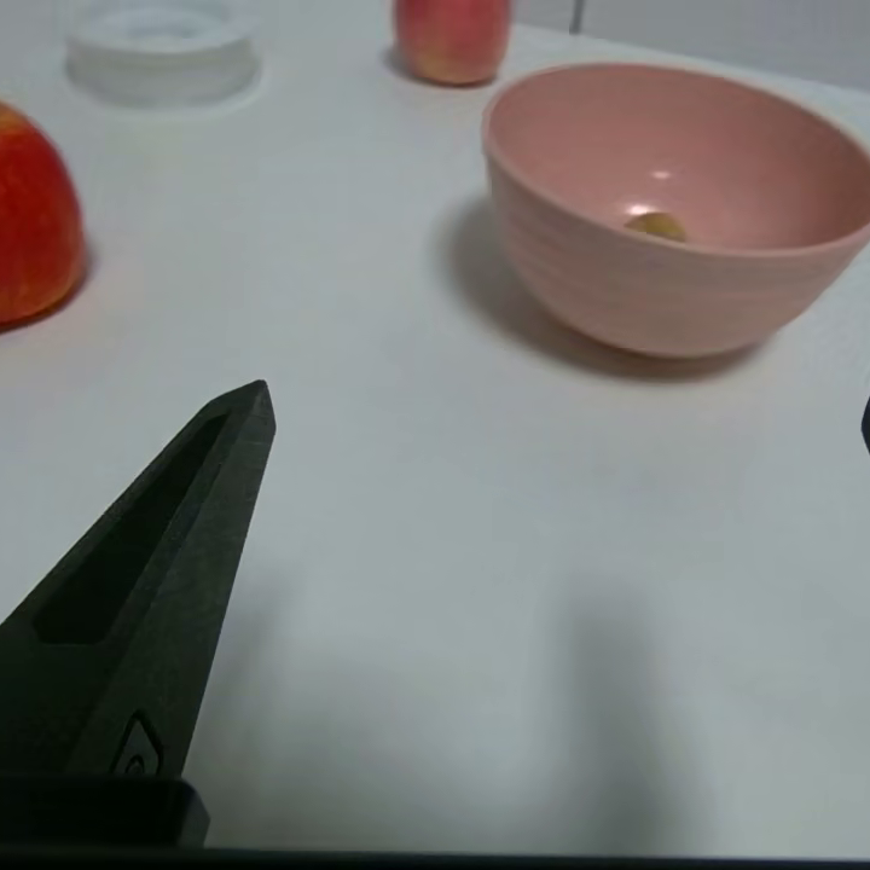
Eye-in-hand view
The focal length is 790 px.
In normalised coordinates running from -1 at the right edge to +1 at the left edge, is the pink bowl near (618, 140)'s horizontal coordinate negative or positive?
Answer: negative
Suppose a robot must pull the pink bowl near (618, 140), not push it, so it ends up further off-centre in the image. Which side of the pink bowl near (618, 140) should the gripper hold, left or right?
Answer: right
